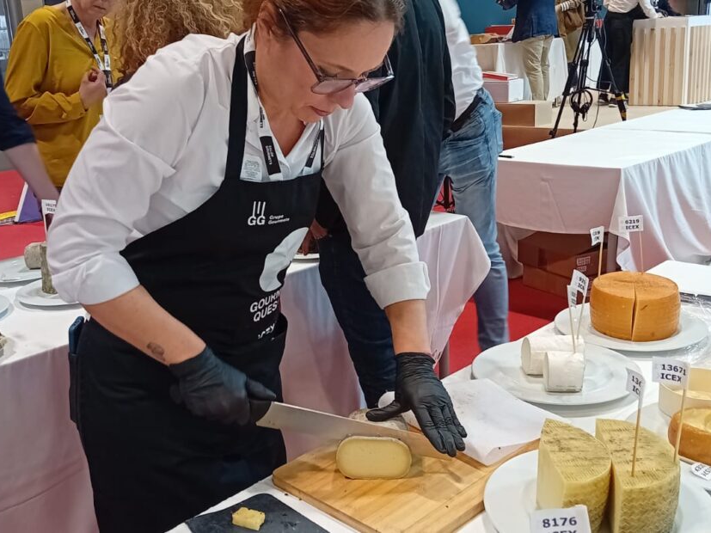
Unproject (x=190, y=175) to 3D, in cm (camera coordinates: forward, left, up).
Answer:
(107, 23, 13)

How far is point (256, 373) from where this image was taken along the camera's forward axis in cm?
132

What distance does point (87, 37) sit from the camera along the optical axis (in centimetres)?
277

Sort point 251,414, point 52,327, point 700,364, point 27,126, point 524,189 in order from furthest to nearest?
point 524,189
point 27,126
point 52,327
point 700,364
point 251,414

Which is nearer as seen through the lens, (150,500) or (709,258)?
(150,500)

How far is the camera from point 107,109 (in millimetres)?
1025

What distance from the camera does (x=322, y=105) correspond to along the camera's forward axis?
1.06 m

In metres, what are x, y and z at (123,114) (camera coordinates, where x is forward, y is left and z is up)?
(1.01, 0.31, 0.20)

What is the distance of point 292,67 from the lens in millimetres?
1030

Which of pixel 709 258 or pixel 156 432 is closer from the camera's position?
pixel 156 432

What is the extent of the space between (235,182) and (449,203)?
12.9 feet

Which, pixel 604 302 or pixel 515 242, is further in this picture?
pixel 515 242

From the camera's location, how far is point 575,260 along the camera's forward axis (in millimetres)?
3630

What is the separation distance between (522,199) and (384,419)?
97.1 inches

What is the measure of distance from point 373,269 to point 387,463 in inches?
16.2

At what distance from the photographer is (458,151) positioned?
8.64ft

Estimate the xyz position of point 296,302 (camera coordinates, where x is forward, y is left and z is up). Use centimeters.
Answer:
(205, 16, -10)

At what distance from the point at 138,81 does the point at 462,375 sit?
0.79 metres

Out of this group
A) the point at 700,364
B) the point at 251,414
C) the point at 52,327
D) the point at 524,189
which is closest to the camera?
the point at 251,414

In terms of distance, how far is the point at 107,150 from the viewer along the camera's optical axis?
100cm

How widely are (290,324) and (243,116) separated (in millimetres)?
1018

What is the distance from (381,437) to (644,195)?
103 inches

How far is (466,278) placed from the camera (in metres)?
2.58
